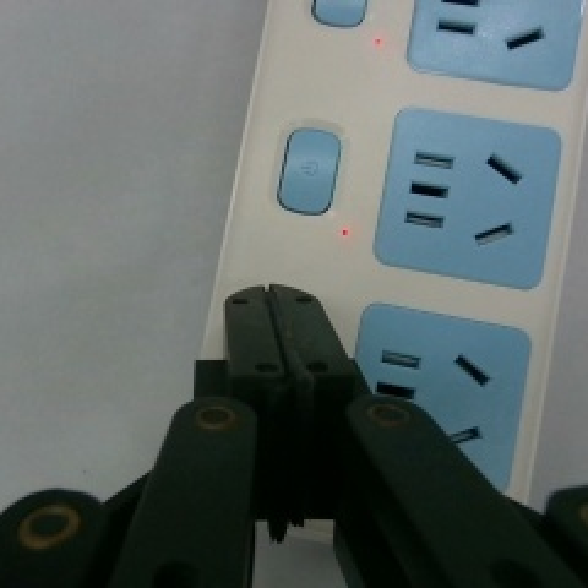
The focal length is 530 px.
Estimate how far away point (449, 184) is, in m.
0.11
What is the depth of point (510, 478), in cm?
10.7
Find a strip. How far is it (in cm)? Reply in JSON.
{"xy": [427, 184], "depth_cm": 11.1}
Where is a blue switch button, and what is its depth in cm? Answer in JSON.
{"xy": [307, 170], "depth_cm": 11.3}
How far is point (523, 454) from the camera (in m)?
0.11
